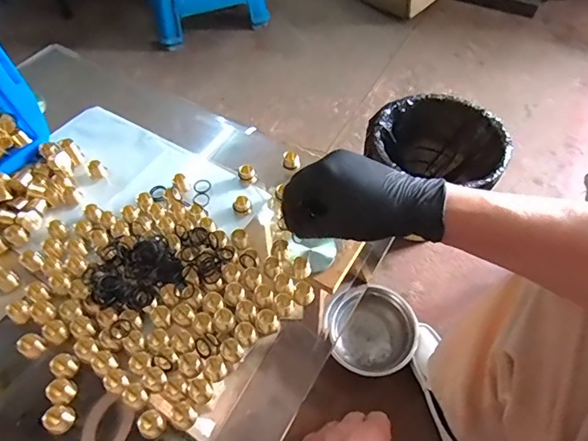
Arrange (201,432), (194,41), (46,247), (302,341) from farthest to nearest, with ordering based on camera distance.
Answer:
(194,41) → (302,341) → (201,432) → (46,247)

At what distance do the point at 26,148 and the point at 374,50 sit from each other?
4.207 feet

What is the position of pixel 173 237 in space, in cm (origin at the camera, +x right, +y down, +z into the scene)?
(-12.7, 1.7, 46.3)

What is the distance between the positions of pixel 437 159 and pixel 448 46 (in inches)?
24.62

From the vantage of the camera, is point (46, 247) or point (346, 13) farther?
point (346, 13)

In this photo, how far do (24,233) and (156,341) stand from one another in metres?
0.20

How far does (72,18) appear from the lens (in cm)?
159.2

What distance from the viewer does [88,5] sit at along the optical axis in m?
1.56

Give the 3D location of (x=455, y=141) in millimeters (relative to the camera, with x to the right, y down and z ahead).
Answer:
(371, -182, 1003)

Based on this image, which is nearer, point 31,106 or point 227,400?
point 31,106

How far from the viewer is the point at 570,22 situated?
5.073 ft

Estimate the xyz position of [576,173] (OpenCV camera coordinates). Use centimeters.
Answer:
(75.5, -12.5, 116.3)

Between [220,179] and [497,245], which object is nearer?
[497,245]

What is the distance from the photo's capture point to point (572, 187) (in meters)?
1.12

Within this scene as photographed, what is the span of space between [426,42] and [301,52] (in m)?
0.42

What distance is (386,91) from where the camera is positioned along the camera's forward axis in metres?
1.34

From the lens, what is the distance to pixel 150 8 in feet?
4.92

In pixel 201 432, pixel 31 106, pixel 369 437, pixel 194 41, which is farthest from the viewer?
pixel 194 41

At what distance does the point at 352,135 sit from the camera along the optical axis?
1256mm

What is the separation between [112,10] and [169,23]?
0.989ft

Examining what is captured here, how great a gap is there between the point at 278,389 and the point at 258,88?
892mm

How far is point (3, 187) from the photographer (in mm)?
477

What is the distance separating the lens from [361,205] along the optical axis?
1.273 feet
